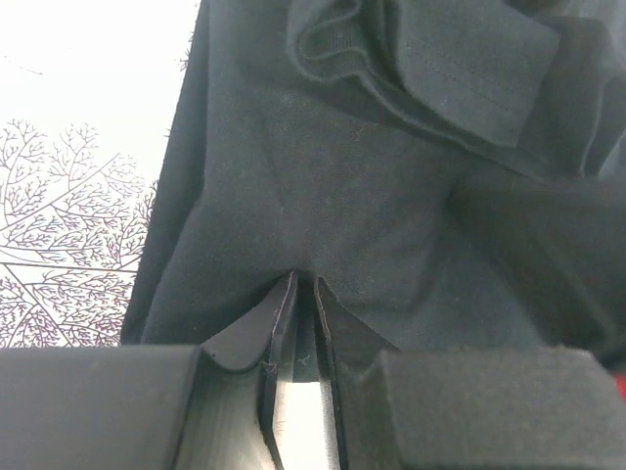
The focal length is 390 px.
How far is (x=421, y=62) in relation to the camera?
137mm

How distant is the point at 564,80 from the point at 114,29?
18.5 cm

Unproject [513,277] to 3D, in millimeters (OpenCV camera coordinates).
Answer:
(89, 17, 163)

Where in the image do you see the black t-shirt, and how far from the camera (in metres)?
[391,186], 0.149 metres

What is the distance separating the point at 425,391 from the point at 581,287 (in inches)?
5.65

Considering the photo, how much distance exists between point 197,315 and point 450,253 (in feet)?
0.365

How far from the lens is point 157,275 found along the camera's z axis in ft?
0.404

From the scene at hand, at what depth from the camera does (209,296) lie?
5.06 inches

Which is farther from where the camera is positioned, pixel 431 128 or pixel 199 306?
pixel 431 128

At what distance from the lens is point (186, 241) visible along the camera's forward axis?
0.393 ft

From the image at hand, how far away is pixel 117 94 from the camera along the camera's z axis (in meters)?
0.106

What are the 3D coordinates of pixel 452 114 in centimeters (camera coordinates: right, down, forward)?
(5.7, -4.9, 14.9)

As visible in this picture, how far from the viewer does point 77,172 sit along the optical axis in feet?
0.354

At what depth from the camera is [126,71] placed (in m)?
0.106

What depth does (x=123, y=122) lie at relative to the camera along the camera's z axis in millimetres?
109

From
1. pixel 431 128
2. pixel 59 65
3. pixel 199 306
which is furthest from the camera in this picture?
pixel 431 128

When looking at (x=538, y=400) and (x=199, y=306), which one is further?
(x=199, y=306)
